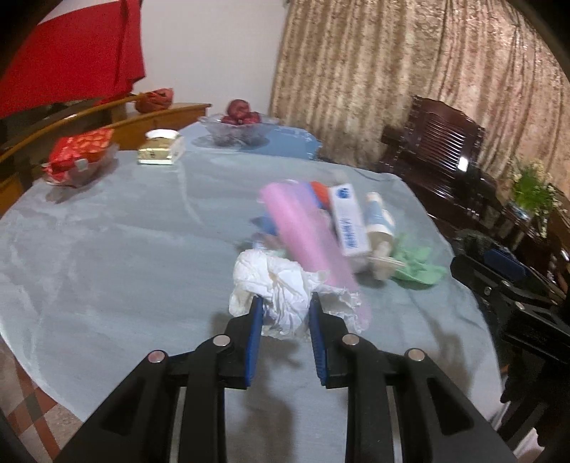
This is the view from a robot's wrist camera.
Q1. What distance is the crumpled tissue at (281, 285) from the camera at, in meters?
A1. 0.121 meters.

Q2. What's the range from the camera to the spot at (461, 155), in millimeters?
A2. 1240 millimeters.

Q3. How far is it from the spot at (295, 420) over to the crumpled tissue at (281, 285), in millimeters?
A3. 120 millimeters.

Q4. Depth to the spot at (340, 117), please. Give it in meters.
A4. 1.919 meters.

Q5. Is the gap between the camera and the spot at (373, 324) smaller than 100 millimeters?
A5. No.

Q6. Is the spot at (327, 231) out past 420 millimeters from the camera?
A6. No.

